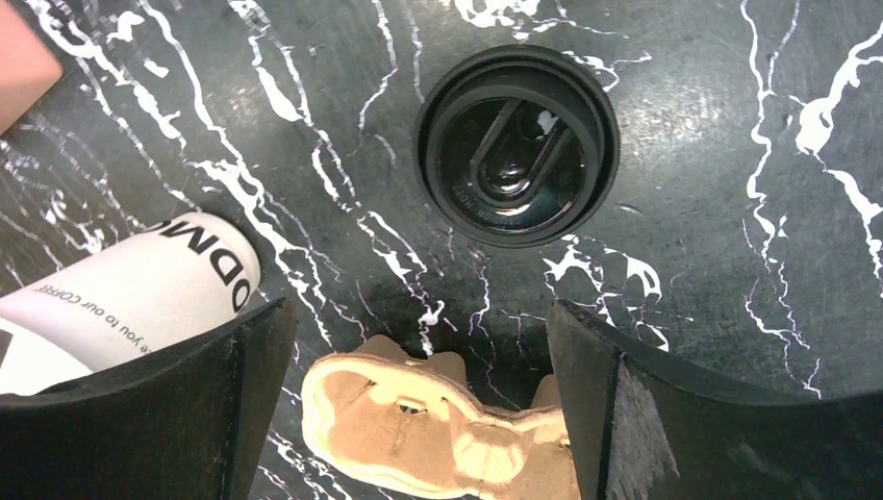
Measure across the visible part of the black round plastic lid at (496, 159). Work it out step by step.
True size: about 8.2 cm
Edges: (433, 201), (602, 89)
Apparent size = sqrt((602 - 433)^2 + (201 - 89)^2) = 203 px
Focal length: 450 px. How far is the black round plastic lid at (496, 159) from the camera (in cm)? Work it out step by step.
Distance from the camera = focal length * true size / apparent size = 450 * 8.2 / 203 = 18.2 cm
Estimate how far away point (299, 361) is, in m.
0.308
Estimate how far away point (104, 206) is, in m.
0.272
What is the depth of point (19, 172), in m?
0.272
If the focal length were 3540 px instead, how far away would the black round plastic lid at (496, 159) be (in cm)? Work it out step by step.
Distance from the camera = focal length * true size / apparent size = 3540 * 8.2 / 203 = 143.0 cm
